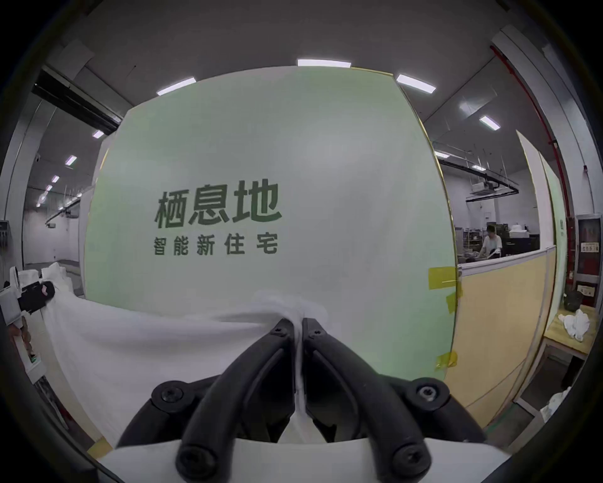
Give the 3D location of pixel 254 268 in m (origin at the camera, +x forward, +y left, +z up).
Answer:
(0.322, 0.087, -0.048)

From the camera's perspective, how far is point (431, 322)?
309mm

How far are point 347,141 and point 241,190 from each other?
26.6 centimetres

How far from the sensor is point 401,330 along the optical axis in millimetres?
307

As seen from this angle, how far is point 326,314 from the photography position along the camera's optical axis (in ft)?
1.022

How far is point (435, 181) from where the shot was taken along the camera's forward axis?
359 mm

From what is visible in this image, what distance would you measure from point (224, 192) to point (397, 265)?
0.388 metres

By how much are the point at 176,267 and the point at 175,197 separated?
0.530 feet

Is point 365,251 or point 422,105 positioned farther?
point 422,105

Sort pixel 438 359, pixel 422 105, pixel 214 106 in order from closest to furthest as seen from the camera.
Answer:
pixel 438 359
pixel 214 106
pixel 422 105

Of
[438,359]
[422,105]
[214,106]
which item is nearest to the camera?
[438,359]

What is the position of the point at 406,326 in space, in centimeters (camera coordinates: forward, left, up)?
(30.8, -22.2, -17.9)

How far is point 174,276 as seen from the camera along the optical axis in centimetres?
31.3

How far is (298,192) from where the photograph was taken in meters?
0.346

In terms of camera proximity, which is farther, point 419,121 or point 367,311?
point 419,121

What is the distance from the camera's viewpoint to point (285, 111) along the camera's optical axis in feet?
1.234

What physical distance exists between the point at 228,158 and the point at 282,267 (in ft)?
0.884

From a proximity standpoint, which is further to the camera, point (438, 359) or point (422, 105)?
point (422, 105)

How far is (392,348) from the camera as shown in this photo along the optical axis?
30.1 centimetres

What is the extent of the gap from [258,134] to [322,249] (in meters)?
0.306

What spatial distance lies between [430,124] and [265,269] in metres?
6.191

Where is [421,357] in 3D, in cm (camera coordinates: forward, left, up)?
(29.6, -28.0, -26.8)

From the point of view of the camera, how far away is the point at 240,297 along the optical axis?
313 mm
